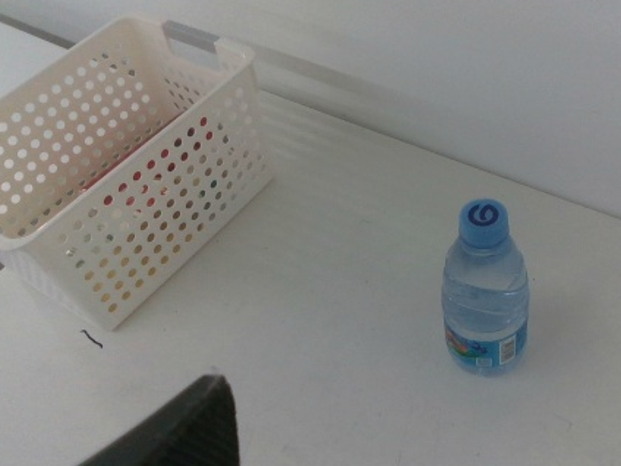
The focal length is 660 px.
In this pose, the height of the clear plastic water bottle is 17 cm.
